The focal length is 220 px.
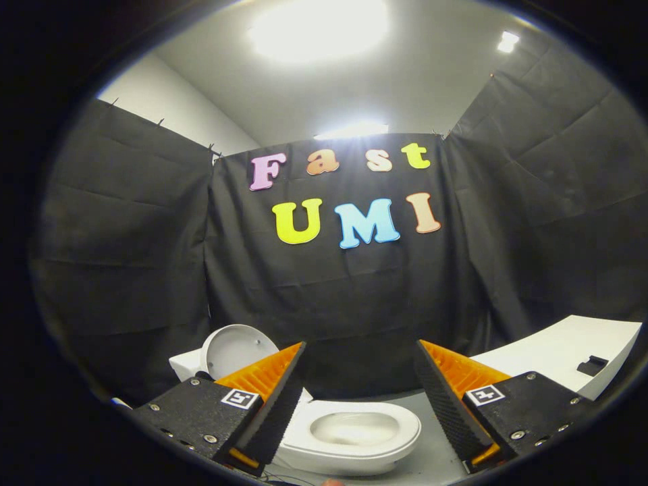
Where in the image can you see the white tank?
(185, 364)

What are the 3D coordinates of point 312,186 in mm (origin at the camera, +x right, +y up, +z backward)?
(-84, 431, -1442)

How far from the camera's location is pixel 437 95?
2146 millimetres

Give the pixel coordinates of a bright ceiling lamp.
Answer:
[318, 26]

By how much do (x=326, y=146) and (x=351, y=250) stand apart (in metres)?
0.984

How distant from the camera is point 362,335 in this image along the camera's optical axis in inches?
41.05

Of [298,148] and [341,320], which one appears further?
[298,148]

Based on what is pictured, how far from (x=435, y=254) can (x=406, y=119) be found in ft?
9.582

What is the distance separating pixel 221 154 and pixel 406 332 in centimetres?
227.0

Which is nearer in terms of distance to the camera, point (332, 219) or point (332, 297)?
point (332, 297)

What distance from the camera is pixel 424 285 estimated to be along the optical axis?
1070 mm

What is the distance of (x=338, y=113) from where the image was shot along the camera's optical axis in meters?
2.860

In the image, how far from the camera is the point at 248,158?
163.4 centimetres

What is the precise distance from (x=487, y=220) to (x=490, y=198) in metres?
0.137

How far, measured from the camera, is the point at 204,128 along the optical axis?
2159mm

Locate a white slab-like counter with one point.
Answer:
[561, 355]

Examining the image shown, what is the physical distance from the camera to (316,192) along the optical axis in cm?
141.6

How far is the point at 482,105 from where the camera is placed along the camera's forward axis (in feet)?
2.462

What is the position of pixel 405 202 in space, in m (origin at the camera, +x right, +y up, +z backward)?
(0.487, 0.288, -1.265)

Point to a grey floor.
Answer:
[430, 466]

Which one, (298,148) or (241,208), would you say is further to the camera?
(298,148)
